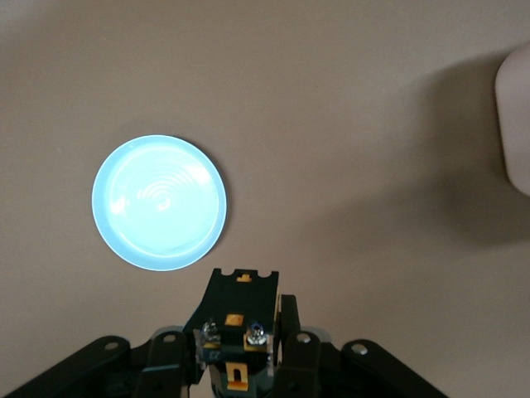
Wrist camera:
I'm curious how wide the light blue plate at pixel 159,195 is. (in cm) About 18.4 centimetres
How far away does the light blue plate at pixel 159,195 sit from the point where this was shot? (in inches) About 17.4 inches
